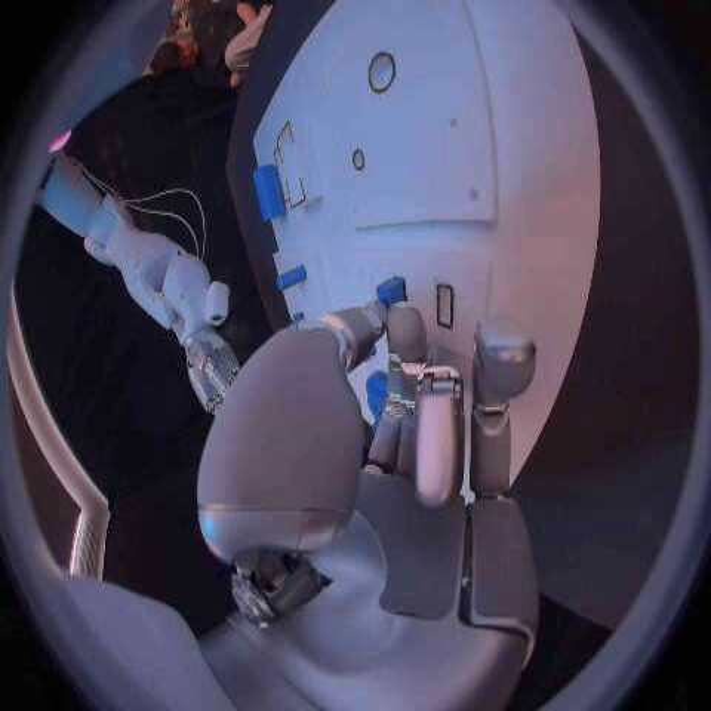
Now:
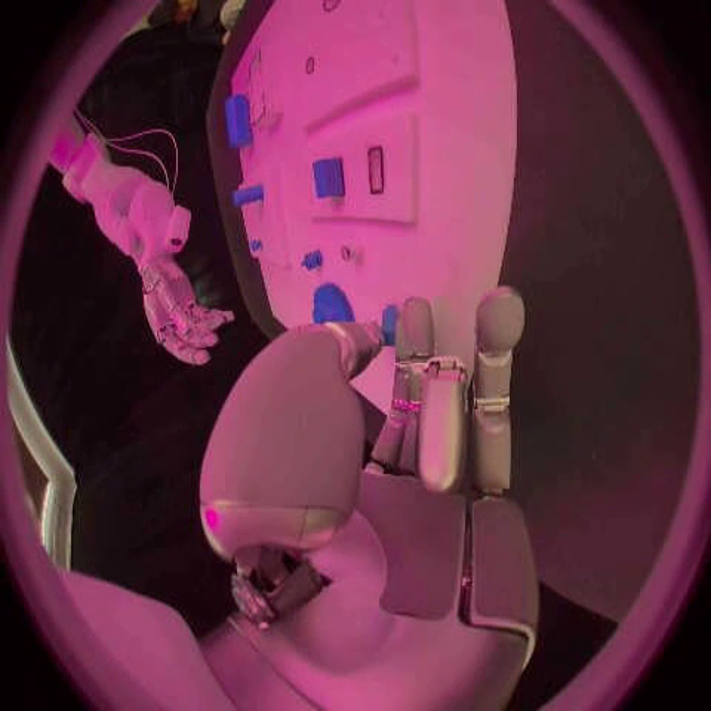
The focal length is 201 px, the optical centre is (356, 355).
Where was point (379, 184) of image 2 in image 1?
[448, 319]
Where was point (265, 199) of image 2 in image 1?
[308, 280]
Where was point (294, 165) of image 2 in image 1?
[341, 259]
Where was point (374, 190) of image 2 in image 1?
[441, 322]
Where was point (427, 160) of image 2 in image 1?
[498, 307]
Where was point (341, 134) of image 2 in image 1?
[401, 250]
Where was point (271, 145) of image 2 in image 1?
[311, 228]
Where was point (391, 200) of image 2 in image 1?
[460, 338]
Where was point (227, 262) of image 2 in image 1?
[260, 314]
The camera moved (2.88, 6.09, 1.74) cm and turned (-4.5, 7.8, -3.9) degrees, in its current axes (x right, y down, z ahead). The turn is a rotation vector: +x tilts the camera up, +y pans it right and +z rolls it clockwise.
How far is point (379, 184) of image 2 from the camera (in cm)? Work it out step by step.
Match in image 1: (448, 319)
Lens distortion: too large to triangulate
Depth by eye ≈ 10.7 cm
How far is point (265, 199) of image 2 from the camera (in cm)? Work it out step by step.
Match in image 1: (308, 280)
Lens distortion: too large to triangulate
Depth by eye ≈ 21.5 cm
